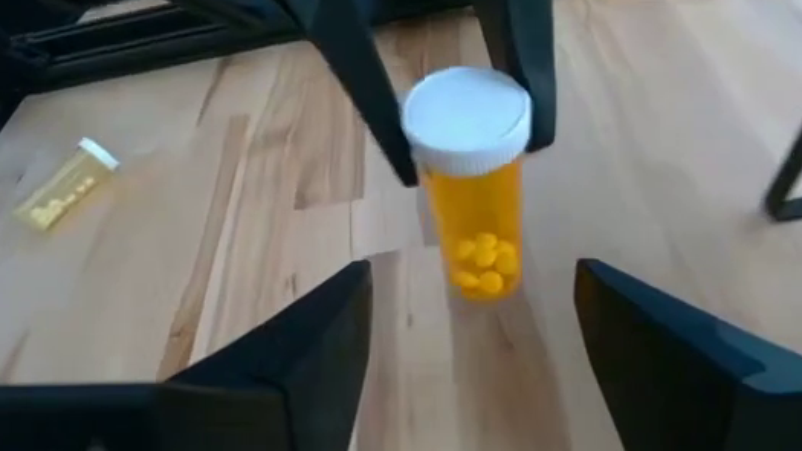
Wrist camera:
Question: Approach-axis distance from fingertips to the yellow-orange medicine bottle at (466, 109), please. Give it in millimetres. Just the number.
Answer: 8

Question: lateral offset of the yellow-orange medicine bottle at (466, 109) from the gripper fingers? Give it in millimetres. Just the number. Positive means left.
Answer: +4

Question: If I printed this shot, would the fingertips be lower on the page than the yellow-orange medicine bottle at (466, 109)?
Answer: yes

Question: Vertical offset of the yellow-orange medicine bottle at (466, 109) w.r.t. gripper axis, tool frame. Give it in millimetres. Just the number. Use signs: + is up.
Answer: +36

